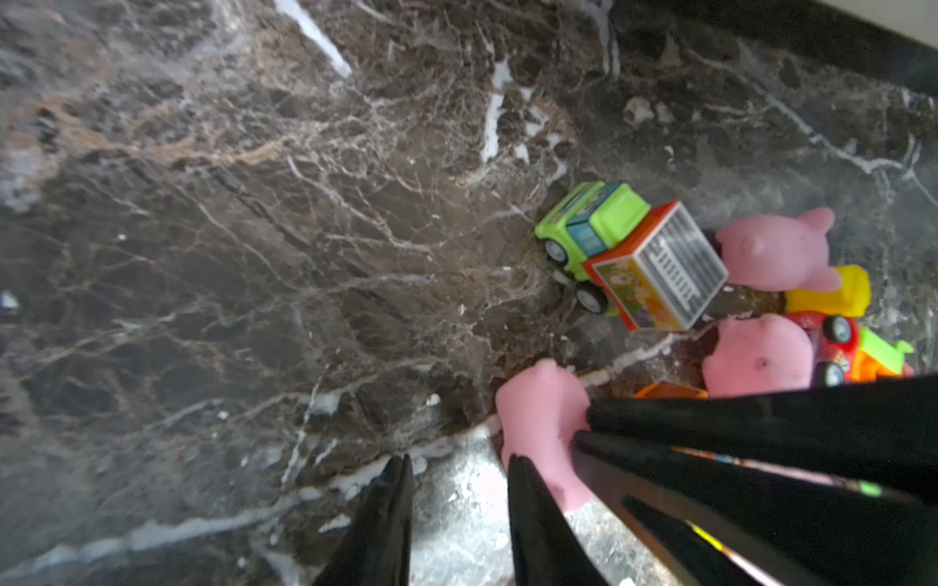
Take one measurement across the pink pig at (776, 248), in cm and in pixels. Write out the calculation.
Actual span ≈ 3.1 cm
Edge pixels: (773, 215), (782, 290)
Span in pixels = √((782 - 773)² + (290 - 215)²) = 76 px
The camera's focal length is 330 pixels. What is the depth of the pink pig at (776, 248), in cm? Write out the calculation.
Depth = focal length × actual span / span in pixels = 330 × 3.1 / 76 = 13.5 cm
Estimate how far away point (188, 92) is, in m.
0.098
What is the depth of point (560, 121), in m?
0.135
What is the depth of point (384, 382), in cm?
10.9
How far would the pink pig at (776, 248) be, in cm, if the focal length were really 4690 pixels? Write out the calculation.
Depth = focal length × actual span / span in pixels = 4690 × 3.1 / 76 = 191.3 cm
